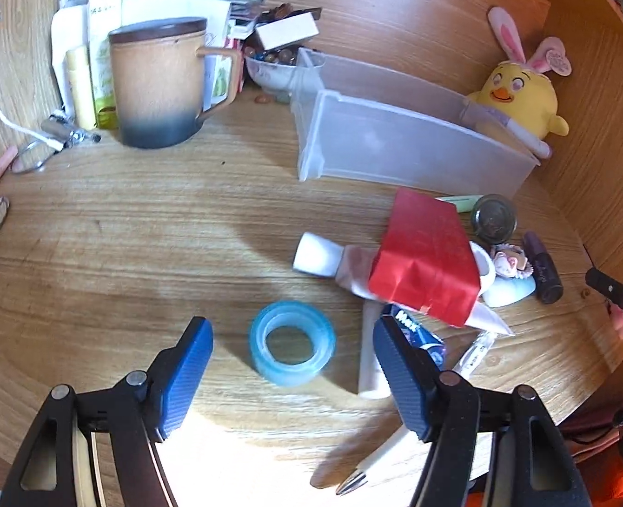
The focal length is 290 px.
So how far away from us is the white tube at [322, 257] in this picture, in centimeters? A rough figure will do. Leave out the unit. 15
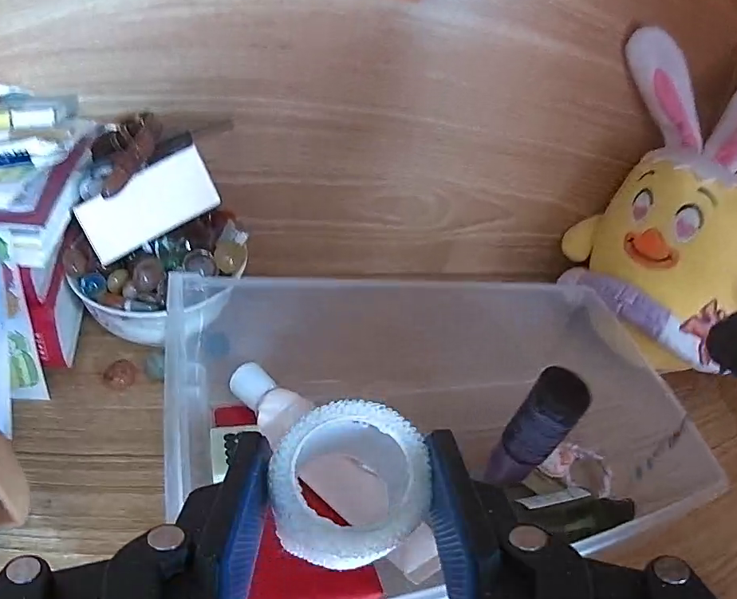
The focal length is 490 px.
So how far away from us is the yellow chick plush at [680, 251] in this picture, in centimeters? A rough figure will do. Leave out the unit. 30
